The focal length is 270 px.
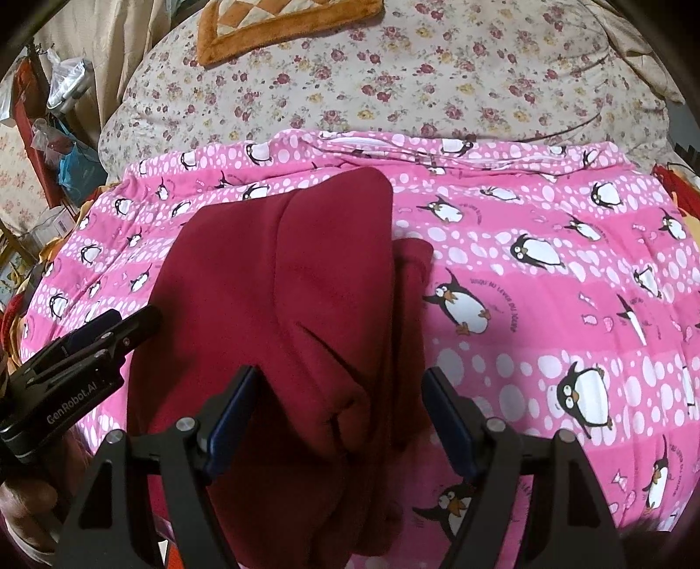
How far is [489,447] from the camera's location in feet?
0.203

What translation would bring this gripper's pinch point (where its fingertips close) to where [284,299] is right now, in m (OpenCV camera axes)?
(-0.028, -0.037, 0.006)

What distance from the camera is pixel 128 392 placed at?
146mm

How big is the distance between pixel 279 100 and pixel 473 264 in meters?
0.436

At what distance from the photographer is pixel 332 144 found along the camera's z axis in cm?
36.6

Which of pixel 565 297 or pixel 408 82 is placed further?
pixel 408 82

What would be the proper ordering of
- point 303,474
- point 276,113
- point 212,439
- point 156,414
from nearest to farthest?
point 212,439
point 303,474
point 156,414
point 276,113

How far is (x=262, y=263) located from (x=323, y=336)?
0.231 feet

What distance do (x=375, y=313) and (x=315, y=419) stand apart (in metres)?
0.052

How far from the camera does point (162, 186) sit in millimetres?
481

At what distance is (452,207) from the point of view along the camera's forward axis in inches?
10.83

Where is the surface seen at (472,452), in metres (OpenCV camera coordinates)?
(0.039, 0.044, 0.062)

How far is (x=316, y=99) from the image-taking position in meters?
0.371

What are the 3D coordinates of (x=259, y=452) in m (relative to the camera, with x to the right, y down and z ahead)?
(-0.033, 0.064, 0.097)

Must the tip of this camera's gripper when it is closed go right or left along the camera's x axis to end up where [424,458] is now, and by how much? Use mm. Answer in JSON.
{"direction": "right", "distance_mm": 47}

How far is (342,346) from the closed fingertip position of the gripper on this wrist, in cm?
2.6

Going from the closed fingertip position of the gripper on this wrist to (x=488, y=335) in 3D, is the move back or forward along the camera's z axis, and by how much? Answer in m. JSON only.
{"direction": "forward", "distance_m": 0.032}

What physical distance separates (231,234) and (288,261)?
2.61 inches

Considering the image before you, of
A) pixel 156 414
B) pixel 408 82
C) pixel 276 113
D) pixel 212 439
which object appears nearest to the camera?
pixel 212 439

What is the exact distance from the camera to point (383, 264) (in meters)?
0.127

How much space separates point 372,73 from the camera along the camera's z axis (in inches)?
13.35

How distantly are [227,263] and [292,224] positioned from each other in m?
0.051

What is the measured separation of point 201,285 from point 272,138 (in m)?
0.326

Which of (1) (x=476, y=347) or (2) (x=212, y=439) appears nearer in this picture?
(2) (x=212, y=439)

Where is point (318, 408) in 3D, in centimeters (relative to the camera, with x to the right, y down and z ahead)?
(-0.7, 4.1, 9.5)

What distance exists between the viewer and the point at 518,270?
19.0cm

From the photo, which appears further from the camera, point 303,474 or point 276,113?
point 276,113
